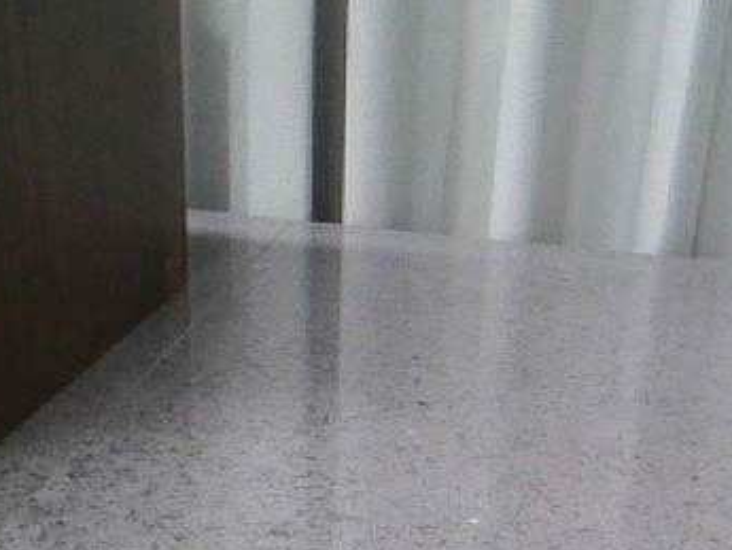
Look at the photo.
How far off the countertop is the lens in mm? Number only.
171
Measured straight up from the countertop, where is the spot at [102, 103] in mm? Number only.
111
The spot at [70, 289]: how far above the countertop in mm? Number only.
42
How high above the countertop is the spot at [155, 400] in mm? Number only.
0
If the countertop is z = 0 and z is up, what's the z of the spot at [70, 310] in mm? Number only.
33
